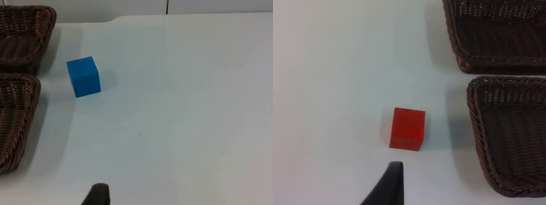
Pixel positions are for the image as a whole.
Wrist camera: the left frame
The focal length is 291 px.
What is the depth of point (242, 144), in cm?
46.6
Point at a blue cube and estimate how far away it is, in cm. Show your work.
Location: (83, 76)
Opposite edges: (80, 58), (89, 94)
Apparent span = sqrt((89 - 80)**2 + (94 - 58)**2) = 37 px
Actual span ~ 6.8 cm
Depth = focal length * actual span / apparent span = 291 * 6.8 / 37 = 53.5 cm
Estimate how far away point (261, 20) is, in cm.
69.3
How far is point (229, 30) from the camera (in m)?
0.670
